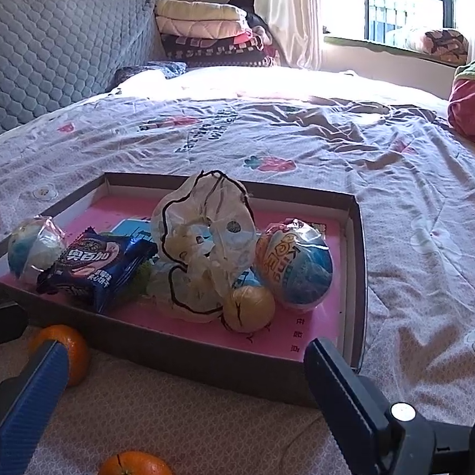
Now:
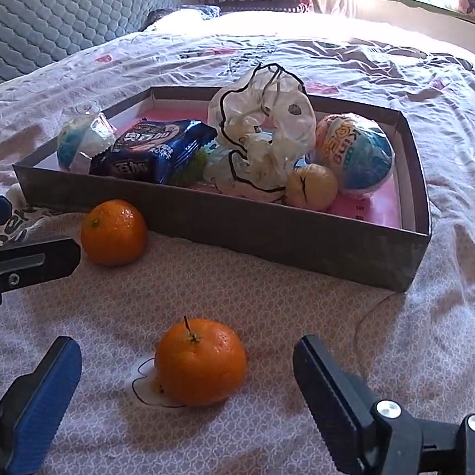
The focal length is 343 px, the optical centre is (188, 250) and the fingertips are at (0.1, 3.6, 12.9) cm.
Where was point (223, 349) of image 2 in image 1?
out of view
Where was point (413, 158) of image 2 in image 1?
[360, 256]
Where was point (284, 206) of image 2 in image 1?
[215, 341]
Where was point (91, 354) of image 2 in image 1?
[44, 470]
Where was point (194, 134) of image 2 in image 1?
[134, 253]
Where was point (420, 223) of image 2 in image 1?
[355, 344]
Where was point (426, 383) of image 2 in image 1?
out of view
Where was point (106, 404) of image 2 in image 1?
out of view
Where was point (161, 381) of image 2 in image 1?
out of view
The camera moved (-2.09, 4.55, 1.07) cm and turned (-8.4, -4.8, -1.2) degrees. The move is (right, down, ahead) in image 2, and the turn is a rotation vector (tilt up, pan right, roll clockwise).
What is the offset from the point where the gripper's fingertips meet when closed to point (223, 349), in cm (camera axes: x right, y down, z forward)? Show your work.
In image 1: out of view, so can't triangulate
Depth: about 13.1 cm
Right of the camera = (x - centre x) * depth / focal length = (223 - 188) * 13.1 / 343 = 1.3 cm
Down from the camera = (y - centre y) * depth / focal length = (349 - 250) * 13.1 / 343 = 3.8 cm
Offset = (right, down, depth) - fingertips = (1.3, 3.8, 13.1) - (0.1, 3.6, 12.9) = (1.2, 0.2, 0.2) cm
Is that point where the fingertips would close? yes
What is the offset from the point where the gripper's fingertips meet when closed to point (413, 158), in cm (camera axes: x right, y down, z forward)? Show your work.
In image 1: (360, 256)
Lens distortion: too large to triangulate
Depth: about 20.7 cm
Right of the camera: about 16.7 cm
Down from the camera: about -6.8 cm
Offset = (right, down, depth) - fingertips = (16.7, -6.8, 20.7) - (0.1, 3.6, 12.9) = (16.6, -10.4, 7.8) cm
Is that point where the fingertips would close? no
